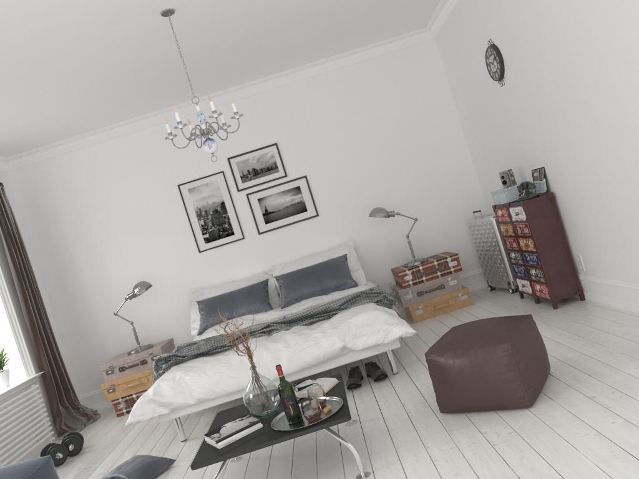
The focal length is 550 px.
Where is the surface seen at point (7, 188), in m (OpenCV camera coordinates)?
(-3.48, -0.57, 6.18)

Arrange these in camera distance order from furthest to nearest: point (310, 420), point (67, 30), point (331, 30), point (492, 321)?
point (331, 30)
point (67, 30)
point (492, 321)
point (310, 420)

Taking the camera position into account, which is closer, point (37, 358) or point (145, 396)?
point (145, 396)

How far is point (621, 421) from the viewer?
2.46 meters

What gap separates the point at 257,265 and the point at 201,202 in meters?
0.96

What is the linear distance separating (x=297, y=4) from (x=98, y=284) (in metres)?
3.83

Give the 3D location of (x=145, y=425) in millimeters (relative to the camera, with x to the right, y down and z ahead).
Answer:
(-1568, 1675, 4976)

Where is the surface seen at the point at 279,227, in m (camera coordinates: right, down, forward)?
(-0.46, -0.14, 6.33)

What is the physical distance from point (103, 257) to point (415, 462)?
4.74 meters

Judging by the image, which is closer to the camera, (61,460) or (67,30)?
(67,30)

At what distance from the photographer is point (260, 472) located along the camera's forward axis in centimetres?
315

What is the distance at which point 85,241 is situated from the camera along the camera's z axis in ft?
20.7

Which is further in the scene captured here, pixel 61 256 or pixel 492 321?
pixel 61 256

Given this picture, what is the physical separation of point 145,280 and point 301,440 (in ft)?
11.6

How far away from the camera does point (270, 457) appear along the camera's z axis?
334cm

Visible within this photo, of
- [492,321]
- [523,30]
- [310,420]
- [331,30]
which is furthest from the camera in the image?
[331,30]

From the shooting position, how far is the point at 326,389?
320 centimetres

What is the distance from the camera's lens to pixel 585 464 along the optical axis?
2.22 metres

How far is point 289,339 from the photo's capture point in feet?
13.6

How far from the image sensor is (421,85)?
6.34 m

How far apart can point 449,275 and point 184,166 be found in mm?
3177

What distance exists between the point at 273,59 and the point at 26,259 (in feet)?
11.0

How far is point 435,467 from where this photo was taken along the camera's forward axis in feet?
8.53
